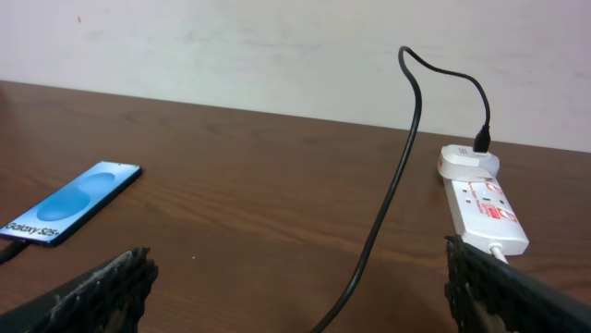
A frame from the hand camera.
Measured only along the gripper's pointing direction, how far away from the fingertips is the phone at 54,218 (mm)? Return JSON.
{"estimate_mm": 209}
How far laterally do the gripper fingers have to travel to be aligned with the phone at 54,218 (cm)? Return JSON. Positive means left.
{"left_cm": 27.4}
